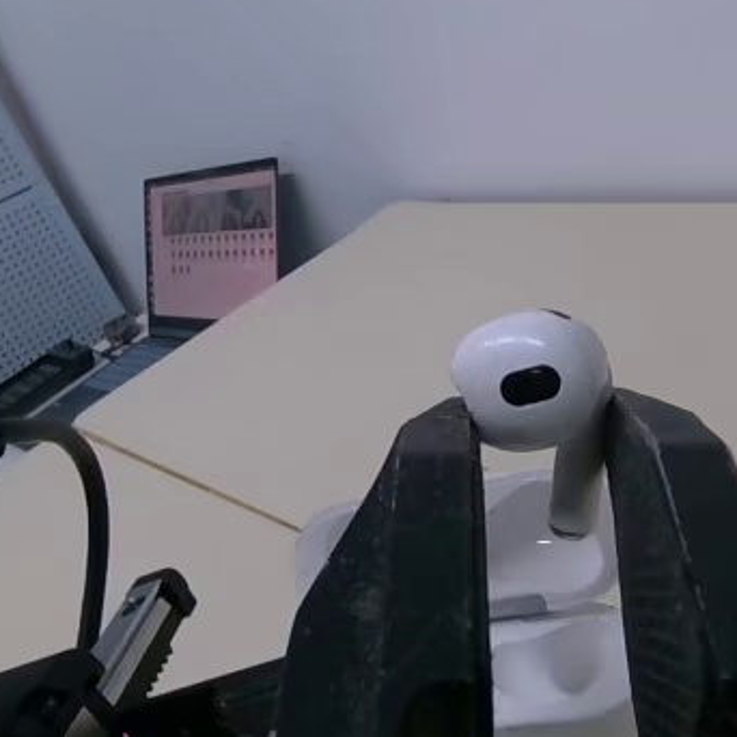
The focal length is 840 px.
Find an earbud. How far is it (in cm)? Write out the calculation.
Location: (533, 371)
Edge pixels: (499, 447), (611, 392)
Size in the image = sqrt((611 - 499)^2 + (447 - 392)^2) = 125 px
Real size: about 1.4 cm
Distance from the camera = focal length * real size / size in the image = 840 * 1.4 / 125 = 9.4 cm
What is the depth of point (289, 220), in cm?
100.7
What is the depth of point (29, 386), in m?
1.10
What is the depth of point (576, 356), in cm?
9.5
